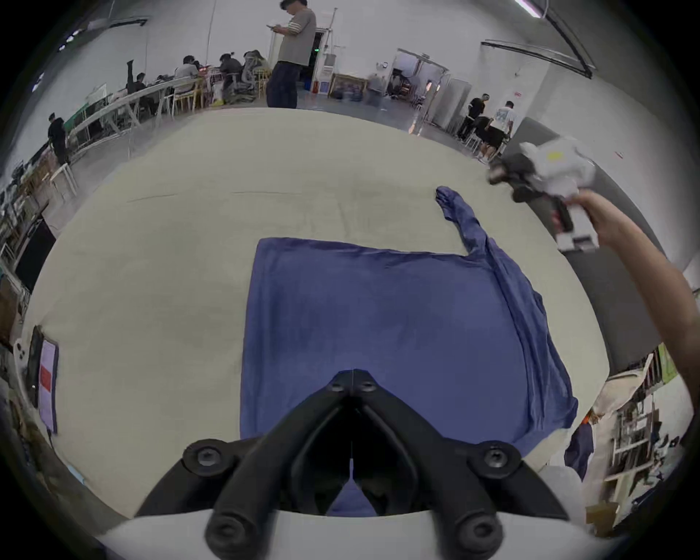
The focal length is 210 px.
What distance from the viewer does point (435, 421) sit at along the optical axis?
196mm

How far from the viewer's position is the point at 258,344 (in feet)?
0.677

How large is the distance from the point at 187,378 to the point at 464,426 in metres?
0.333

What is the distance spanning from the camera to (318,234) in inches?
12.69

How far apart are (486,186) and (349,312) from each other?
3.063ft

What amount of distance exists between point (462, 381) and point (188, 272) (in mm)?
403

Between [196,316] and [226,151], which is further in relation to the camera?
[226,151]

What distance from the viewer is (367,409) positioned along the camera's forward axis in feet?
0.321

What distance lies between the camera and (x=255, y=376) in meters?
0.187

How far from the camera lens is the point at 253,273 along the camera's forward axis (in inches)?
9.92

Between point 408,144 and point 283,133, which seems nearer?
point 283,133

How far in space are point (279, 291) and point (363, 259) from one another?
0.437 ft

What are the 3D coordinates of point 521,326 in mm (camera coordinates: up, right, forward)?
(-90, 335, 308)

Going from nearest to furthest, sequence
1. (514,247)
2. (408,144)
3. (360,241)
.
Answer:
(360,241)
(514,247)
(408,144)

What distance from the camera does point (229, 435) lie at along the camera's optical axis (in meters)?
0.146

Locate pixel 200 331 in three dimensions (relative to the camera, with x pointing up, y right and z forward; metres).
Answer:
(-0.059, -0.174, 0.196)

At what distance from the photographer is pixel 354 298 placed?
27.1cm

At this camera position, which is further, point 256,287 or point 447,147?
point 447,147

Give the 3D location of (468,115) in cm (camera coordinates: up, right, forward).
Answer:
(452.5, 323.4, 386.7)

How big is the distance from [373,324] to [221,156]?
1.801ft

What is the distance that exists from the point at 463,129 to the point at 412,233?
21.468ft

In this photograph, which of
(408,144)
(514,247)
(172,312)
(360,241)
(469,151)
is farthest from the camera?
(469,151)

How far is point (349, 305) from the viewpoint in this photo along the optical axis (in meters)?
0.264
